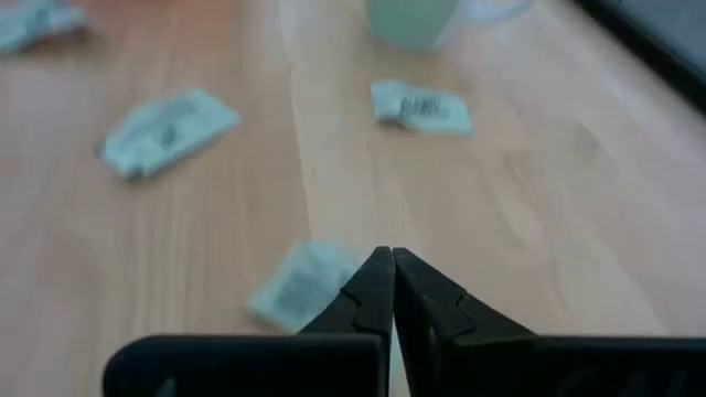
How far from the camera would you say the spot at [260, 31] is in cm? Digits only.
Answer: 23.7
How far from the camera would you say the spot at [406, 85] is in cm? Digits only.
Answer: 22.6
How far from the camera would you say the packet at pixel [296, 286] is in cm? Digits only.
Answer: 13.3
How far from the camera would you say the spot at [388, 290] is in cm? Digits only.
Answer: 7.6
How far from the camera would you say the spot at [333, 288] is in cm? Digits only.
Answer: 13.4
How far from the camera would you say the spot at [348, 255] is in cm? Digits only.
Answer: 14.5
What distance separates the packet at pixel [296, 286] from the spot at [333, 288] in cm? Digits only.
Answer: 1.4
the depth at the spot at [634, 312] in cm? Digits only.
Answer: 15.1
